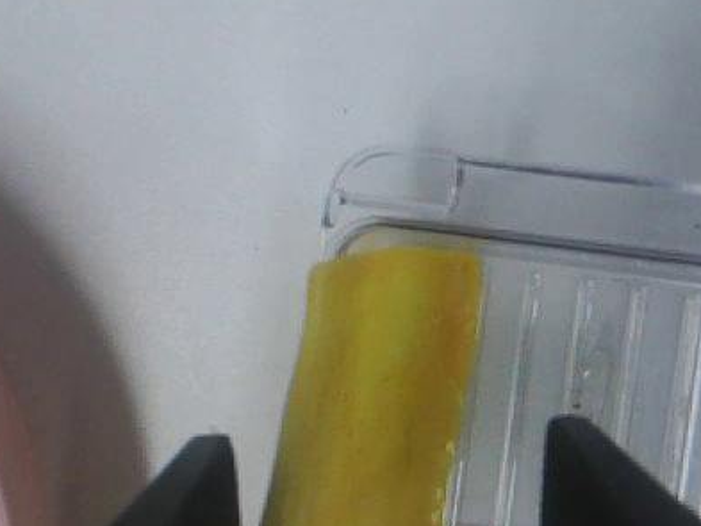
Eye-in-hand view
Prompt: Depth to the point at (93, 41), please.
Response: 19.0 centimetres

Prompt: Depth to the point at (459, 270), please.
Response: 17.9 centimetres

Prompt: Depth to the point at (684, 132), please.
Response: 17.8 centimetres

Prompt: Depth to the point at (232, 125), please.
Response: 18.8 centimetres

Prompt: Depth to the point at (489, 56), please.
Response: 18.2 centimetres

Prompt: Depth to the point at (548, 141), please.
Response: 18.2 centimetres

